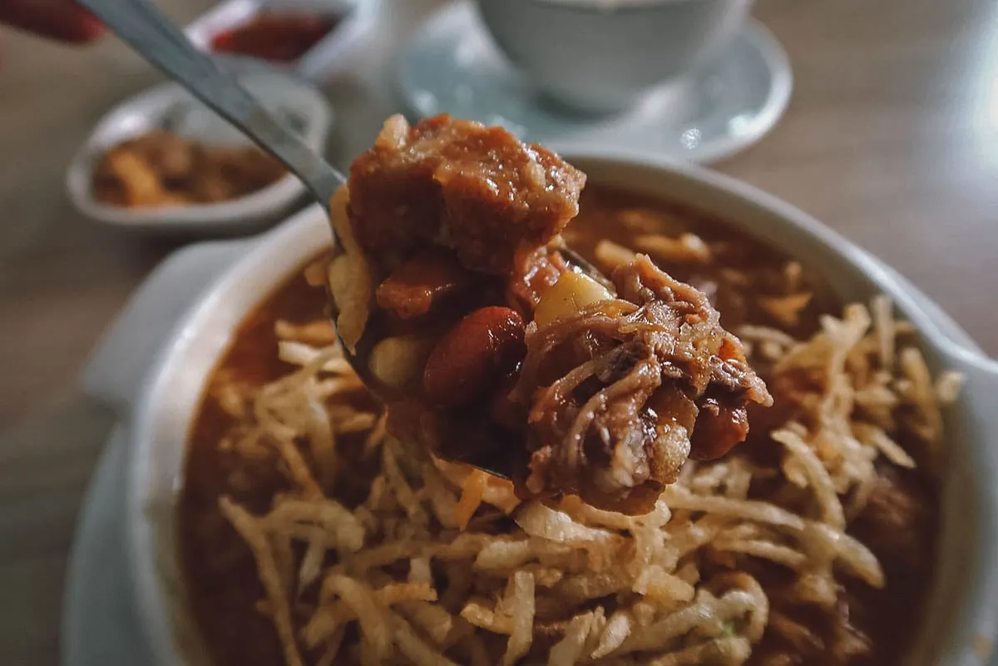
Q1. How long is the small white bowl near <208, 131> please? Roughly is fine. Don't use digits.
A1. Eight centimetres

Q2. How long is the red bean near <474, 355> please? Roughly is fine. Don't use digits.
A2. Two centimetres

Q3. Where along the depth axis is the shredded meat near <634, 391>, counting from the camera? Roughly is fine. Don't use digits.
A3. Seventeen centimetres

